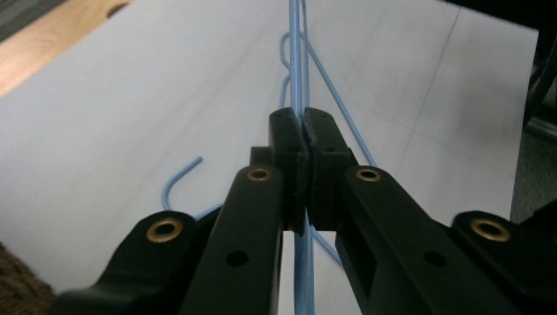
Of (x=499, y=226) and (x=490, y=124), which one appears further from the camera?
(x=490, y=124)

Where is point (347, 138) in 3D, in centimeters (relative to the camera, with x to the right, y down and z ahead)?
(7.1, -2.0, 29.5)

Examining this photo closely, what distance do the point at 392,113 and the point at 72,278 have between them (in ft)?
1.09

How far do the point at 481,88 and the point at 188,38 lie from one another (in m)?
0.36

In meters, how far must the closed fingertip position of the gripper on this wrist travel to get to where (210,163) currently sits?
0.18

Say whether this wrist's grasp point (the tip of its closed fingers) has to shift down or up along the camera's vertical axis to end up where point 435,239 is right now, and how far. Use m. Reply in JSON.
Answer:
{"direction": "down", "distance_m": 0.022}

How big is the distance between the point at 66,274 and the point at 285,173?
0.23 meters

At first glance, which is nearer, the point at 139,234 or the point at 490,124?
the point at 139,234

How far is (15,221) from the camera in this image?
0.773ft

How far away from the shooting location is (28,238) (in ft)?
0.76

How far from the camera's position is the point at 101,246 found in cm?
23.2

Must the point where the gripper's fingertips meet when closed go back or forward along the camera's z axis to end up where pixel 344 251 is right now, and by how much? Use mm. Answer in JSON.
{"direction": "back", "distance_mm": 25}

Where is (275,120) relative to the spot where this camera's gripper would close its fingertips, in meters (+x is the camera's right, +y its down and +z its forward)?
(-0.006, -0.010, 0.003)

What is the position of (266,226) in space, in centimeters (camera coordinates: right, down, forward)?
(-0.3, 1.5, 6.2)

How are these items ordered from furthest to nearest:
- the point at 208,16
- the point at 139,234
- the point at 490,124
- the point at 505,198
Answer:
the point at 208,16
the point at 490,124
the point at 505,198
the point at 139,234

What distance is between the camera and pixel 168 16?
367mm

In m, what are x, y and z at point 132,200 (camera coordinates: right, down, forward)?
(-0.130, 0.038, 0.251)

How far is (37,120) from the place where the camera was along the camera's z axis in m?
0.28

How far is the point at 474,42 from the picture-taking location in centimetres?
37.5

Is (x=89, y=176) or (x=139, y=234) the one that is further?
(x=89, y=176)

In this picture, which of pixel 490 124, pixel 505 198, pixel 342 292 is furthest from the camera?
pixel 490 124

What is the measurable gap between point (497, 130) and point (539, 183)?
0.92 metres

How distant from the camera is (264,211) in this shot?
66 mm

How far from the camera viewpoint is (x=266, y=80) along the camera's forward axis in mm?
326

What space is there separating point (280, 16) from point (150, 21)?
167 mm

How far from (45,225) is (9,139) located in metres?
0.10

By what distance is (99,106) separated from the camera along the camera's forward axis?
295 mm
